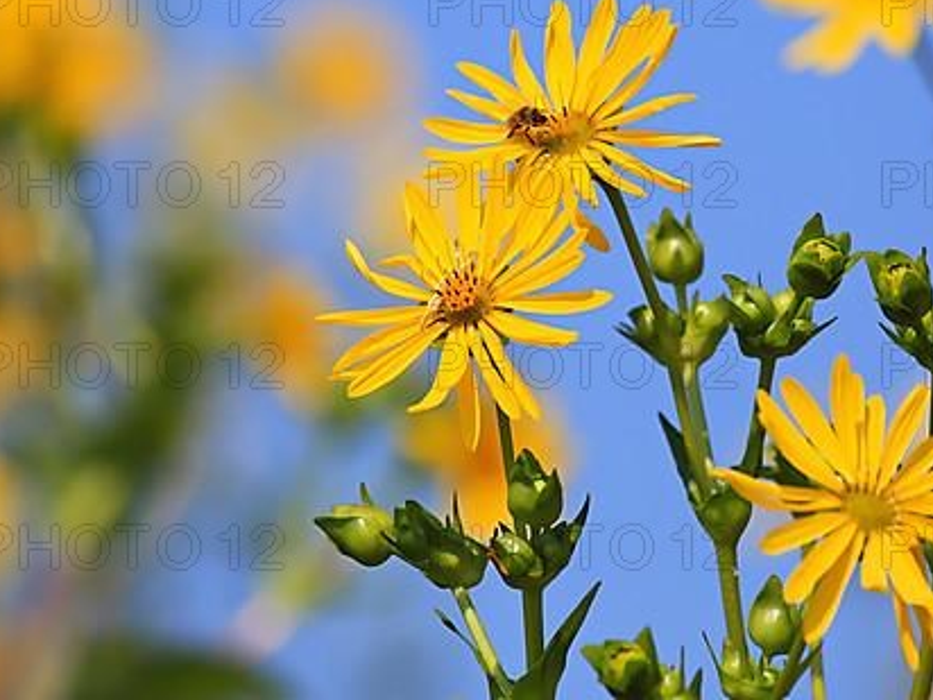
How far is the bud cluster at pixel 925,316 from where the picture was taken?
Close to 26.9 inches.
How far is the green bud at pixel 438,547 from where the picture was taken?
Close to 26.1 inches.
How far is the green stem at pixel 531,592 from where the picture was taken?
Close to 26.0 inches.
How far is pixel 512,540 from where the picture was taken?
Close to 25.9 inches.
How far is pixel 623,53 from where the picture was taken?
Close to 26.9 inches.
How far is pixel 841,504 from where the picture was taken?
Close to 24.7 inches.
